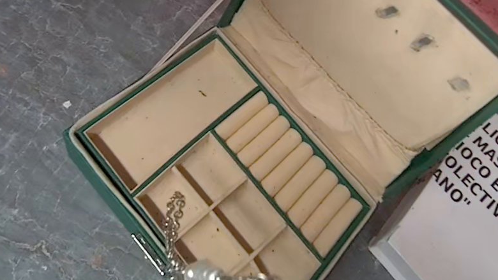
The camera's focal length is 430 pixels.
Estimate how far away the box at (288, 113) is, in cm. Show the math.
Physical size ≈ 22.9 cm
Edge pixels: (201, 34), (382, 200)
Apparent size = √((382 - 201)² + (200 - 34)²) = 246 px
Distance = focal length · physical size / apparent size = 430 · 22.9 / 246 = 40.0 cm
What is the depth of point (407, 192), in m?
0.485
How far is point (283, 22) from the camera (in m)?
0.424
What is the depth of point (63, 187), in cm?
38.2
